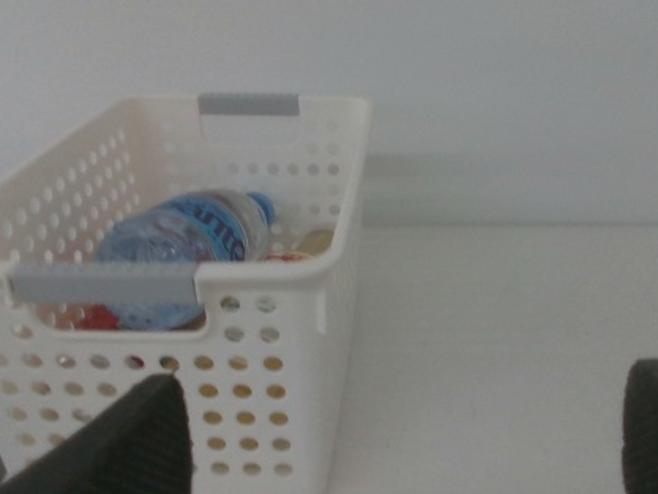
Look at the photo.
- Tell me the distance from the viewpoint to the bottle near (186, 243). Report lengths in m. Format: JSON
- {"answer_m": 0.404}
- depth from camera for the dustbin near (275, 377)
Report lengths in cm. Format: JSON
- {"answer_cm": 30.8}
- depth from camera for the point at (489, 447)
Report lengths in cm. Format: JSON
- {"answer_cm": 39.7}
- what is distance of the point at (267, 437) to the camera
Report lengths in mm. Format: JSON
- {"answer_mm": 328}
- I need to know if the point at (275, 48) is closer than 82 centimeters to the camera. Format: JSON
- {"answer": true}
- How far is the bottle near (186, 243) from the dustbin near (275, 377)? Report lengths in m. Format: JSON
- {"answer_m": 0.125}
